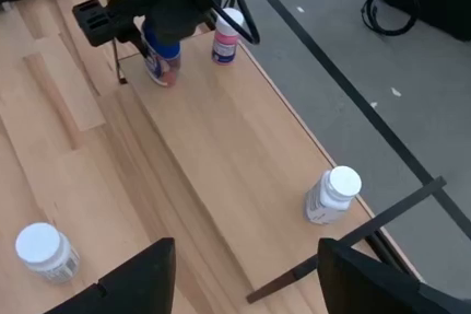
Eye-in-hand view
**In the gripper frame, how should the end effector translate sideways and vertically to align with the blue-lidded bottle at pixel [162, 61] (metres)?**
0.085 metres left and 0.050 metres up

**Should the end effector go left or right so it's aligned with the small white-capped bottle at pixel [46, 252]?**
left

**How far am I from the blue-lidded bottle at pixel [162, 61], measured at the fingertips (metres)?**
~0.430 metres

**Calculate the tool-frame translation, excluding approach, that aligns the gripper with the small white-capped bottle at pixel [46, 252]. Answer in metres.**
0.186 metres left and 0.131 metres down

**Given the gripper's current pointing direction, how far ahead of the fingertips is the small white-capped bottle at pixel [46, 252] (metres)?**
~0.222 metres

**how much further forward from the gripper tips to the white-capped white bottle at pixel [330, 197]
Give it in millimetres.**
~292 millimetres

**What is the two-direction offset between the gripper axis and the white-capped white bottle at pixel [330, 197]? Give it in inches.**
4.8 inches right and 3.9 inches down

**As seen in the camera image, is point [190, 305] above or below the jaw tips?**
below

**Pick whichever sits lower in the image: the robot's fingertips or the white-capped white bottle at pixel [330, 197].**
the robot's fingertips

